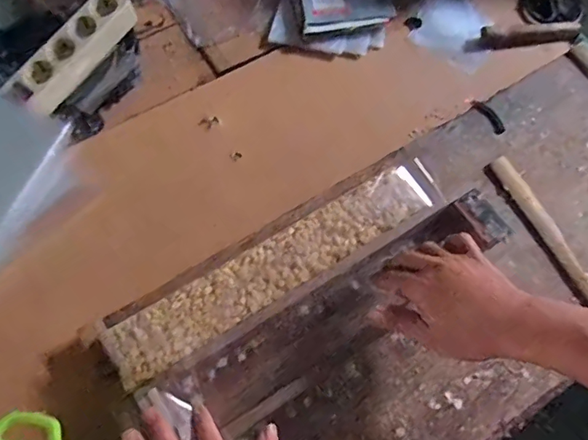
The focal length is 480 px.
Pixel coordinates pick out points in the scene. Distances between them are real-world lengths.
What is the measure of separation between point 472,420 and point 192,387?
0.289m

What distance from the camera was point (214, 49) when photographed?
717 mm

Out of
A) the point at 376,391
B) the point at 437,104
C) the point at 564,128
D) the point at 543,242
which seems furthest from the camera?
the point at 437,104

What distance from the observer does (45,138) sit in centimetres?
62.2

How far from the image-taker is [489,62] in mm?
694

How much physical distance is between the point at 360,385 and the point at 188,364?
180 mm

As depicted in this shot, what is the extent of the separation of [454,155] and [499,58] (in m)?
0.196

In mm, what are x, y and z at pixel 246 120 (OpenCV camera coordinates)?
(-67, -143, 690)

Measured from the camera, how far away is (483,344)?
39.8 cm

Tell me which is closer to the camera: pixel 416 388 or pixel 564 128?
pixel 416 388

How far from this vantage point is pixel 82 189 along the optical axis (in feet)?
2.096

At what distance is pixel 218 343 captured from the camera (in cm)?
47.9

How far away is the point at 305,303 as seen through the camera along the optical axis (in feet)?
1.756

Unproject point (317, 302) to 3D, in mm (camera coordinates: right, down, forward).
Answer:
(26, 92, 534)

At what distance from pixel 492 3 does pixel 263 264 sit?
0.564m

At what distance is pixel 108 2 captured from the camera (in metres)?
0.696

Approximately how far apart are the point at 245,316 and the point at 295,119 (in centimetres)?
32.2

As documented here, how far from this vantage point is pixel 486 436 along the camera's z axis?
0.488 metres

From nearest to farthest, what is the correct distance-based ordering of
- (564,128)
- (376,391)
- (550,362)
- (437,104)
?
(550,362) → (376,391) → (564,128) → (437,104)

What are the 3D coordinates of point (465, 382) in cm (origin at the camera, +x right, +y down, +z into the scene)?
(18.2, 17.2, 50.9)

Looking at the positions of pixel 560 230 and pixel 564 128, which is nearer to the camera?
pixel 560 230

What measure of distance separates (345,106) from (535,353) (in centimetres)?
42.8

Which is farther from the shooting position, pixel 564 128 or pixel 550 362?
pixel 564 128
